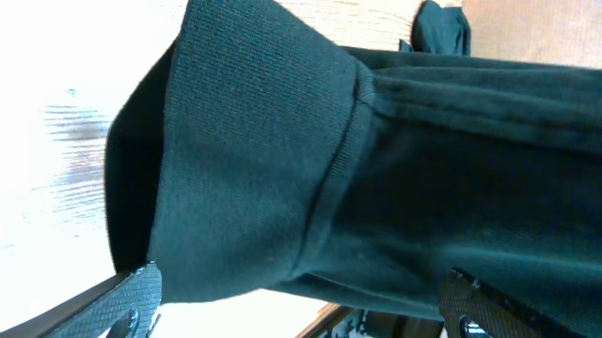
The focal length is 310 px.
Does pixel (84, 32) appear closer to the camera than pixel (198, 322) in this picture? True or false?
true

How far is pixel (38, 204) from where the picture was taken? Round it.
22cm.

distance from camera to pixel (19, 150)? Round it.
About 21cm.

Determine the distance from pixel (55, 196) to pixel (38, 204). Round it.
approx 1cm

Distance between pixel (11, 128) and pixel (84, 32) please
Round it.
My estimate is 9cm.

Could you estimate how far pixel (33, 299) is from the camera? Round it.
I'd say 23cm.

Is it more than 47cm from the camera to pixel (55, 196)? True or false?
false

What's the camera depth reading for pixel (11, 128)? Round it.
21cm from the camera.

